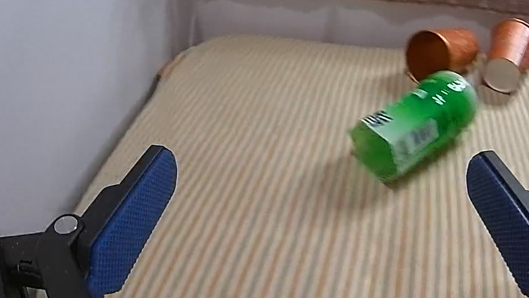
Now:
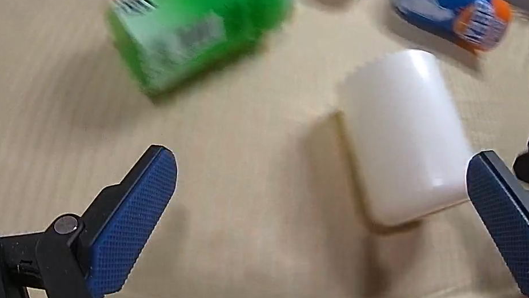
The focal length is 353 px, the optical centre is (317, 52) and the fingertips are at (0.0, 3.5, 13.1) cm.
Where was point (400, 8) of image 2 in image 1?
out of view
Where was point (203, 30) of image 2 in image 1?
[426, 131]
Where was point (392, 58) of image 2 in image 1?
out of view
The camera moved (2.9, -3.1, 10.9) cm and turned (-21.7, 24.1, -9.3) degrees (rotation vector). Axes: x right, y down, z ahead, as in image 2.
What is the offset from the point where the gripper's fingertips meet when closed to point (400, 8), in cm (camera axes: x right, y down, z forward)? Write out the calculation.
Match in image 1: out of view, so can't triangulate
Depth ≈ 36.7 cm
Right of the camera ≈ 8.8 cm
Down from the camera ≈ -4.7 cm
Offset = (right, down, depth) - fingertips = (8.8, -4.7, 36.7) - (0.0, 3.5, 13.1) = (8.8, -8.2, 23.6) cm
Is that point where the fingertips would close? no
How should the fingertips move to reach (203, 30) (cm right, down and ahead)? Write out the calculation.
Match in image 1: (426, 131)
Lens distortion: too large to triangulate
Depth ≈ 20.0 cm
Right of the camera ≈ -6.8 cm
Down from the camera ≈ -1.3 cm
Offset = (right, down, depth) - fingertips = (-6.8, -1.3, 20.0) - (0.0, 3.5, 13.1) = (-6.8, -4.8, 6.9) cm
Is that point where the fingertips would close? no
